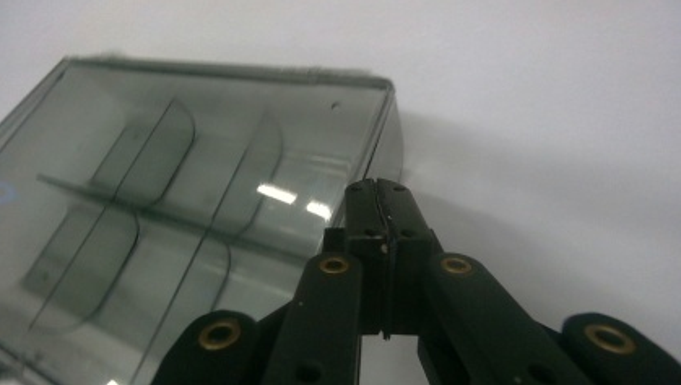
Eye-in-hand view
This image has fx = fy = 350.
straight-line distance the point at [634, 255] to the point at [135, 101] (inches): 11
distance from camera to the point at [634, 255] (inches): 5
the point at [135, 101]-the point at [434, 127] closer to camera: point at [434, 127]
viewer distance to the point at [338, 59] (inches): 8
point-to-point distance the point at [124, 26]–the point at [338, 59] (inches): 8
camera depth of the point at [493, 160] (inches): 6
the point at [124, 26] vs the point at [307, 289] nearer: point at [307, 289]
